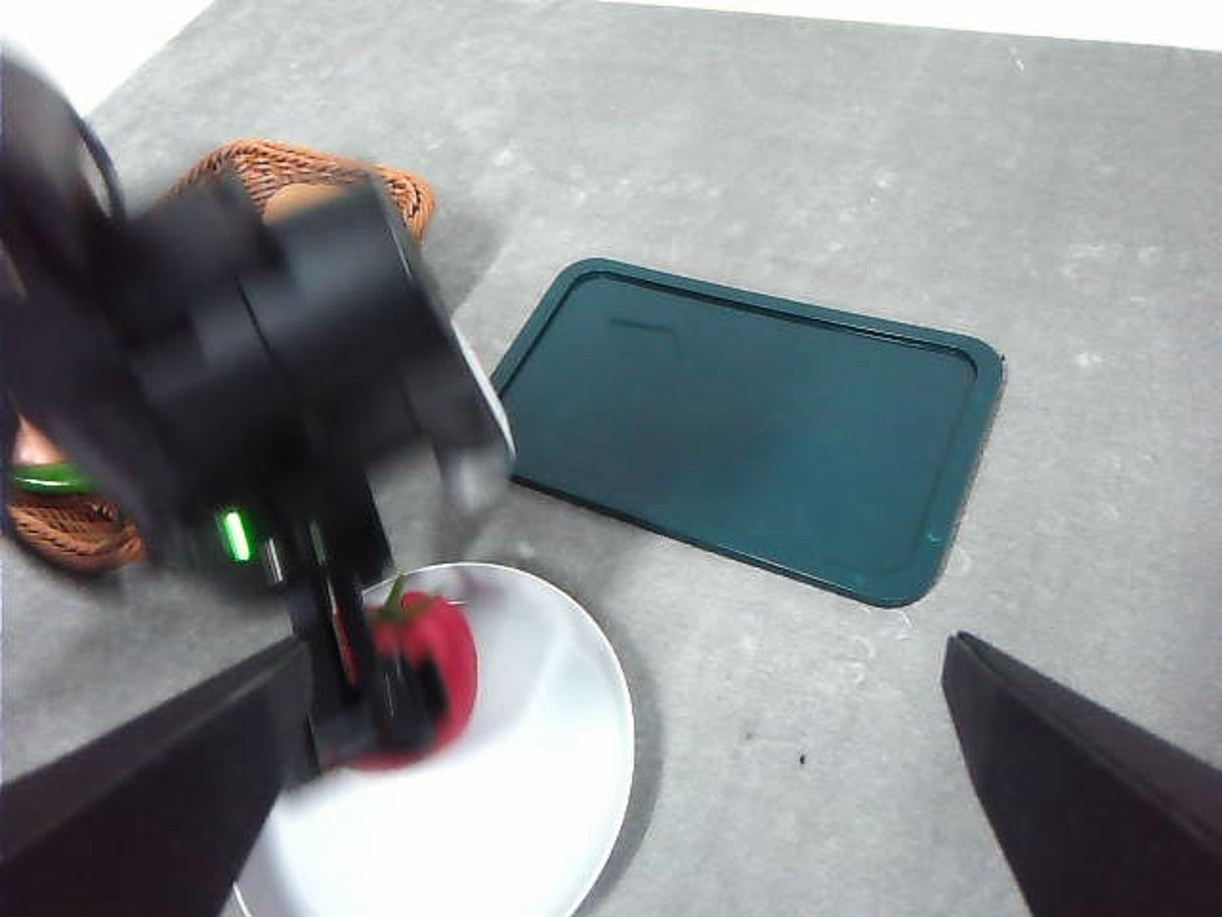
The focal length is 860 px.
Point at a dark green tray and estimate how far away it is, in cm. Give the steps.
Position in the image: (799, 440)
Endpoints: (518, 338), (966, 485)
Span in pixels = √((966 - 518)² + (485 - 338)²) = 472 px
Real span ≈ 26.4 cm
Distance = focal length · real span / span in pixels = 860 · 26.4 / 472 = 48.1 cm
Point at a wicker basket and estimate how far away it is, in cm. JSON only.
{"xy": [79, 533], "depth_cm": 45.7}
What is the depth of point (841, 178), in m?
0.554
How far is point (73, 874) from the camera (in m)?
0.078
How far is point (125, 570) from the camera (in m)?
0.485
